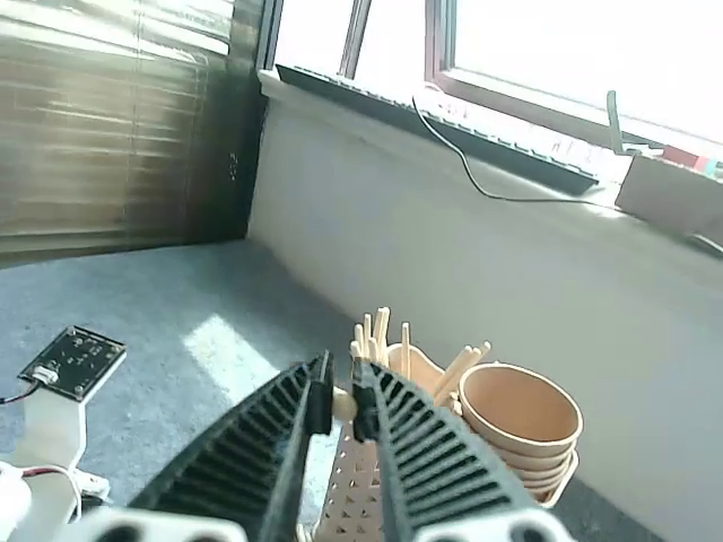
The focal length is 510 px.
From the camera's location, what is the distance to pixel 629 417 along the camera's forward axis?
0.501 metres

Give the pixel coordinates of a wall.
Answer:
(452, 272)

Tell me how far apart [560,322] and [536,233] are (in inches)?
3.82

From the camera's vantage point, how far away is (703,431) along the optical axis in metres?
0.459

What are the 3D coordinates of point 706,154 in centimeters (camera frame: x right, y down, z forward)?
(29.6, -10.5, 45.6)

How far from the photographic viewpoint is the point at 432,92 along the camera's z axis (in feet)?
3.172

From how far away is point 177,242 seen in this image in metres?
0.820

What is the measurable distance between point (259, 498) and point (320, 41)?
2.648 feet

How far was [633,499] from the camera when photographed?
51.2 centimetres

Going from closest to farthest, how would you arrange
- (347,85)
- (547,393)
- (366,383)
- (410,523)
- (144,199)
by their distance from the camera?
(410,523)
(366,383)
(547,393)
(347,85)
(144,199)

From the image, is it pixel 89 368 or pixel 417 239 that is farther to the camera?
pixel 417 239

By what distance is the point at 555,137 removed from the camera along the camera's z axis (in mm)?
835

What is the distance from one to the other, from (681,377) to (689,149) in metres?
0.207

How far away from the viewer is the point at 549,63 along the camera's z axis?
83.0 cm

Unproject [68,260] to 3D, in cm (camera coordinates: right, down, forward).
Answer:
(-42.4, -1.5, 70.6)

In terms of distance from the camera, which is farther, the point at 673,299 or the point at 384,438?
the point at 673,299

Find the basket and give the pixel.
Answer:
(356, 497)

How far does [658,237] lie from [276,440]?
0.429m

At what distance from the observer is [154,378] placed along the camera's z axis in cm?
53.1
